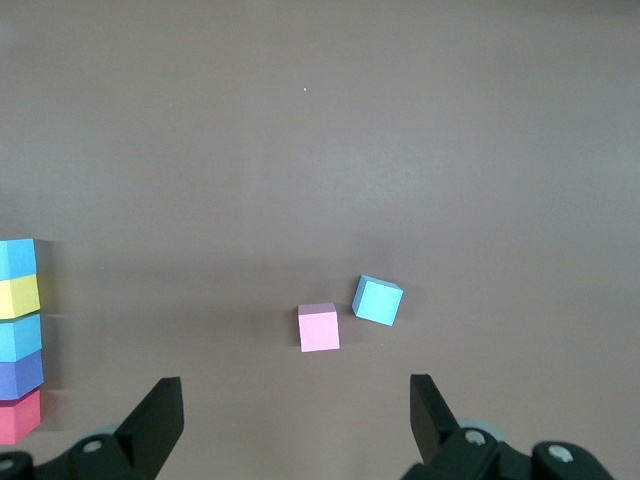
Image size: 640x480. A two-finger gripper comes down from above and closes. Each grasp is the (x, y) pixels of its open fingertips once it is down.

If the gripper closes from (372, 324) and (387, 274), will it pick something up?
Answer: Yes

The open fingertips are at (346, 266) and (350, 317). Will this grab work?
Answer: No

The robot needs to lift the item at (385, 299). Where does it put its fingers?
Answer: [[368, 322], [383, 274]]

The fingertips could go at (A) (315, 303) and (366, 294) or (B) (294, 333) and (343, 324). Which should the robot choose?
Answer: B

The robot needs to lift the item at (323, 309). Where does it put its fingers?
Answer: [[294, 328], [342, 322]]

